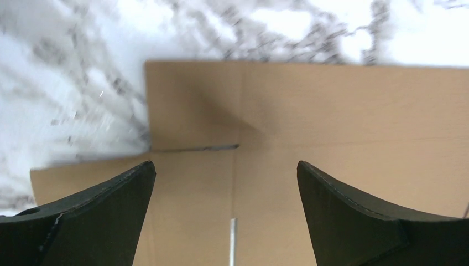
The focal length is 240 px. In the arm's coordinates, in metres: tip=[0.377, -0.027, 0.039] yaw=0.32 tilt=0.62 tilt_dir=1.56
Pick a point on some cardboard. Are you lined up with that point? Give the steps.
Cardboard: pixel (368, 121)
Going straight down, the gripper lands at: (218, 153)
Gap right in the image ≈ 0.121 m
Gap up in the image ≈ 0.017 m
Image right, in the arm's axes = (cos(yaw), sin(yaw)) = (cos(0.32), sin(0.32)) = (0.949, 0.315)
Image up, in the arm's axes = (-sin(yaw), cos(yaw)) = (-0.315, 0.949)
Move = gap right × image right + gap up × image up = 0.121 × (0.949, 0.315) + 0.017 × (-0.315, 0.949) = (0.109, 0.054) m
Goal = tip + move = (0.377, -0.027) + (0.109, 0.054) = (0.486, 0.027) m
Length of the move = √(0.109² + 0.054²) = 0.122 m
Lined up (within 0.02 m)? 0.122 ≥ 0.02, so no
